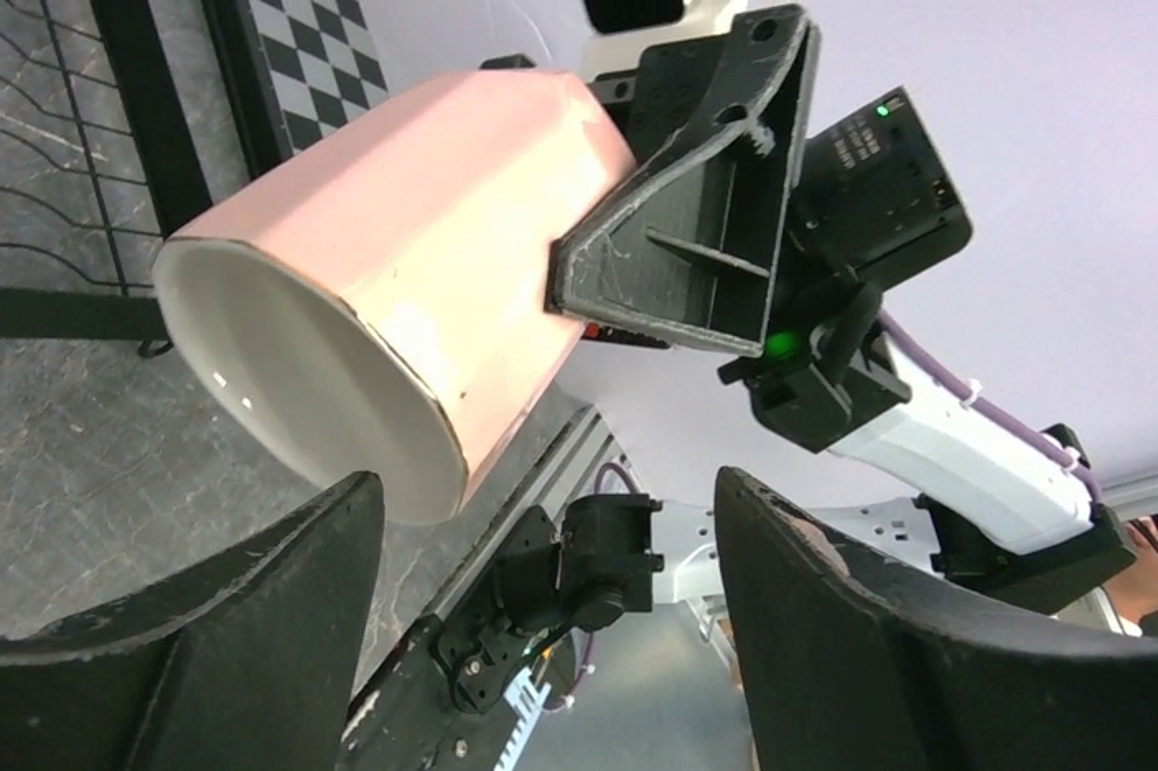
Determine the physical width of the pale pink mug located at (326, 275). ~7.2 cm
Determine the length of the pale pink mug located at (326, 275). ~11.8 cm
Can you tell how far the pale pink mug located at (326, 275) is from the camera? ~12.4 cm
